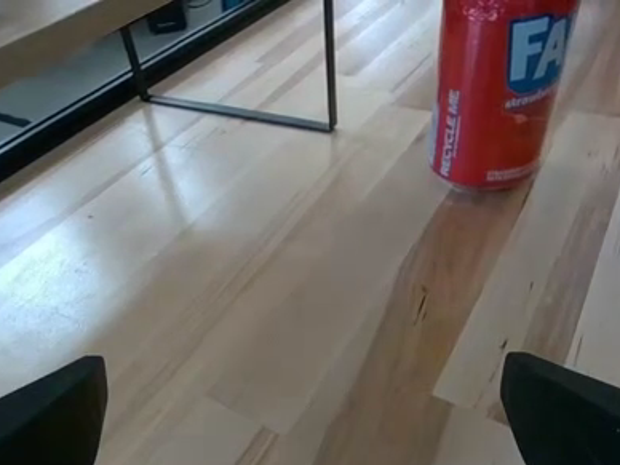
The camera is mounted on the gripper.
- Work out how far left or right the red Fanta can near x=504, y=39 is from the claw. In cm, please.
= right by 11.2
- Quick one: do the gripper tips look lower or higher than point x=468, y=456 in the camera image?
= higher
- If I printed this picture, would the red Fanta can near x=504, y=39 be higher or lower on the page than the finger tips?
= higher
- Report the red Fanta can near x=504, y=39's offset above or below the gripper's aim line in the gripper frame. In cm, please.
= up by 8.6
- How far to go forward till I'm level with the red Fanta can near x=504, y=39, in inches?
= 7.3
